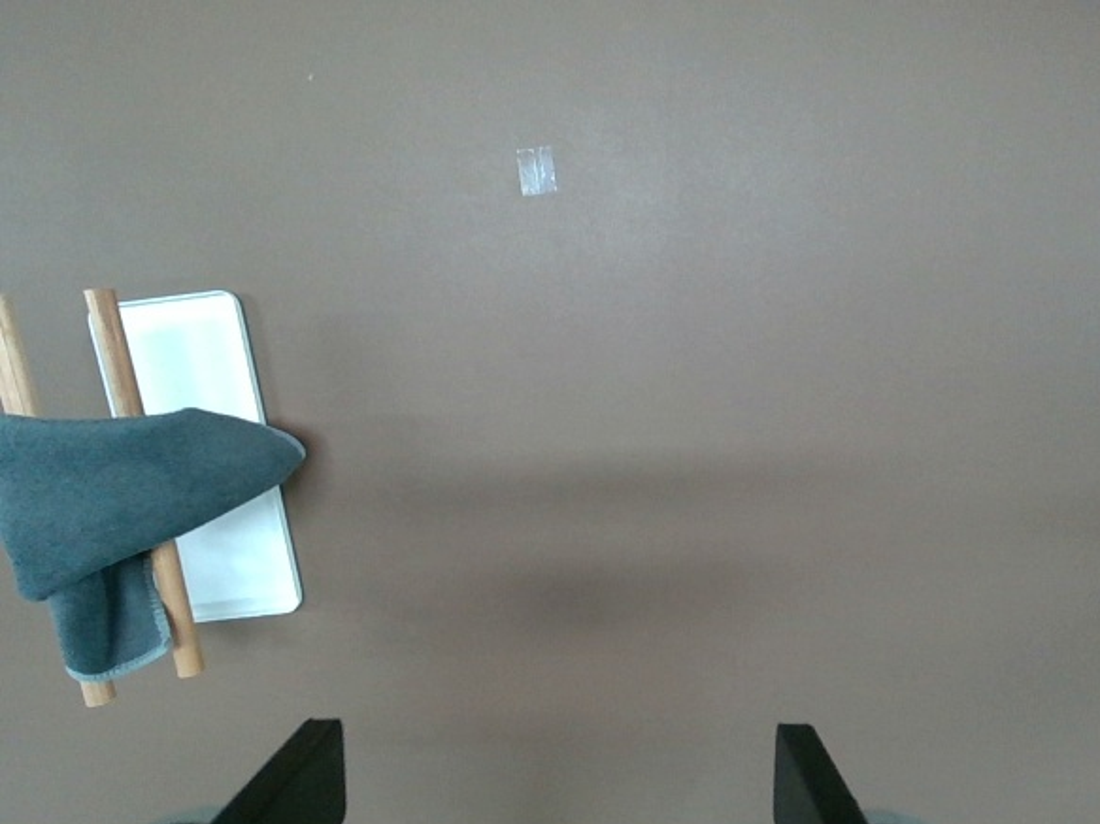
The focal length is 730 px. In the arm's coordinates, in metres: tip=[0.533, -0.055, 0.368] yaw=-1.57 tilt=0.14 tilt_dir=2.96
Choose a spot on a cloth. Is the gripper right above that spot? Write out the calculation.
Cloth: pixel (95, 491)
Going straight down, the gripper lands at: (607, 433)
Gap right in the image ≈ -0.282 m
Gap up in the image ≈ -0.005 m
Image right, in the arm's axes = (cos(yaw), sin(yaw)) = (cos(-1.57), sin(-1.57)) = (0.001, -1.000)
Image up, in the arm's axes = (-sin(yaw), cos(yaw)) = (1.000, 0.001)
Move = gap right × image right + gap up × image up = -0.282 × (0.001, -1.000) + (-0.005) × (1.000, 0.001) = (-0.005, 0.282) m
Goal = tip + move = (0.533, -0.055) + (-0.005, 0.282) = (0.528, 0.227) m
Distance to move = √((-0.005)² + 0.282²) = 0.282 m
Lined up (within 0.02 m)? 0.282 ≥ 0.02, so no
